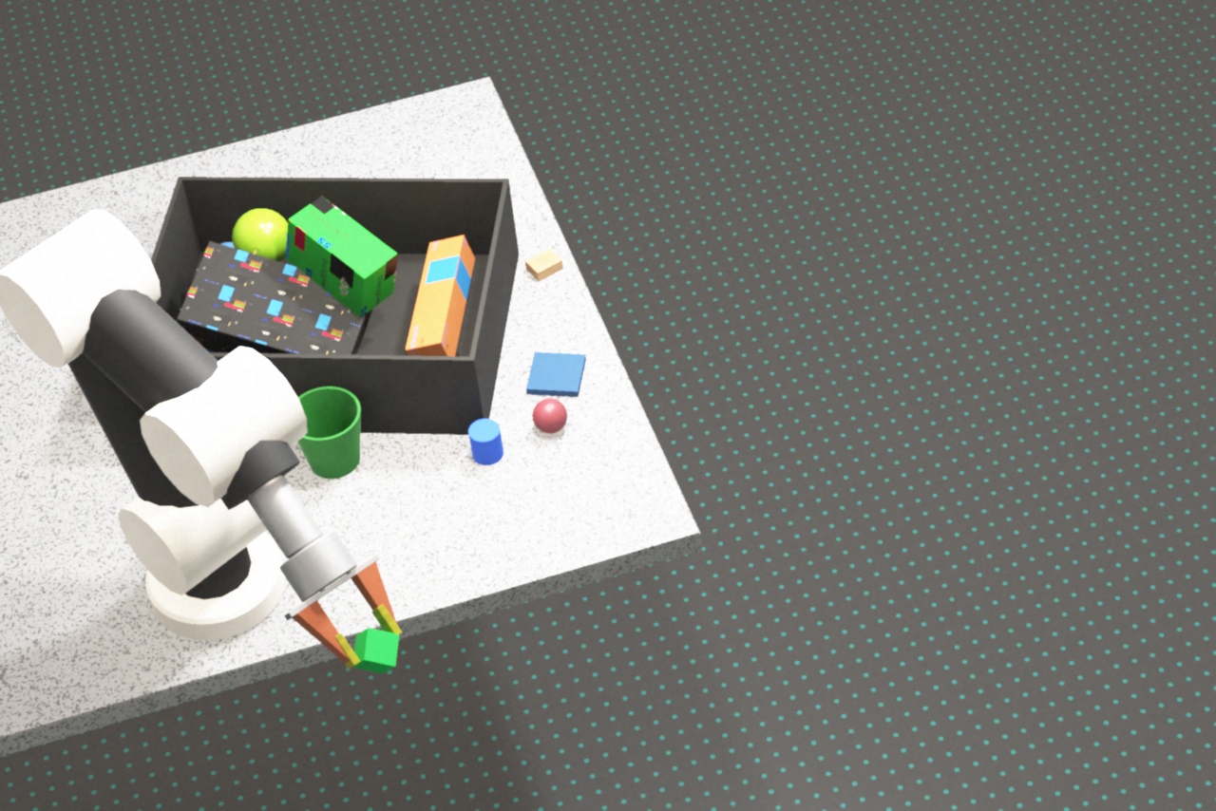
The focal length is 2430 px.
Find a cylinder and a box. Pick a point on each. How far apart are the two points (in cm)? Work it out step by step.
Cylinder: at (485, 442), depth: about 267.2 cm
Box: at (441, 298), depth: about 277.6 cm
Difference across the image: about 17.2 cm
Depth difference = 277.6 - 267.2 = 10.4 cm
Straight-line distance = sqrt(difference across the image^2 + depth difference^2) = sqrt(17.2^2 + 10.4^2) = 20.1 cm
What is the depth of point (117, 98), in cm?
439.0
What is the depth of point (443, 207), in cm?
288.6
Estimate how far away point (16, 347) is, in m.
2.89
